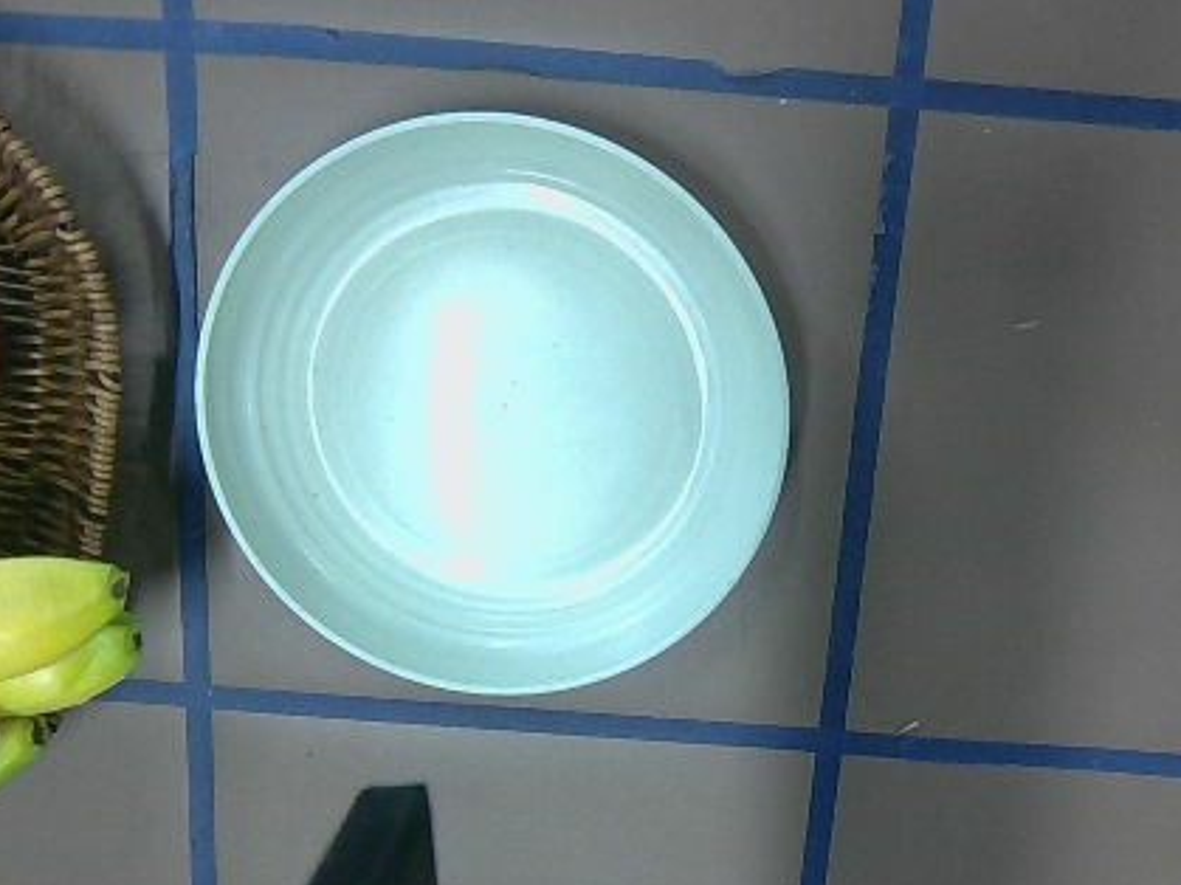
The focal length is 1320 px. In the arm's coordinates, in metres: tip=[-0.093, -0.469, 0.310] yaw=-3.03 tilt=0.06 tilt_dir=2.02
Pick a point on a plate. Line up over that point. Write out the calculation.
Plate: pixel (494, 407)
Spot straight below the gripper: (769, 378)
Error right in the image ~ -0.095 m
Error up in the image ~ -0.011 m
Image right, in the arm's axes = (cos(yaw), sin(yaw)) = (cos(-3.03), sin(-3.03)) = (-0.994, -0.111)
Image up, in the arm's axes = (-sin(yaw), cos(yaw)) = (0.111, -0.994)
Move = error right * image right + error up * image up = -0.095 * (-0.994, -0.111) + (-0.011) * (0.111, -0.994) = (0.093, 0.021) m
Target = tip + move = (-0.093, -0.469) + (0.093, 0.021) = (0.000, -0.448) m
Length of the move = sqrt(0.093**2 + 0.021**2) = 0.095 m
Already lined up (within 0.02 m)? 0.095 >= 0.02, so no
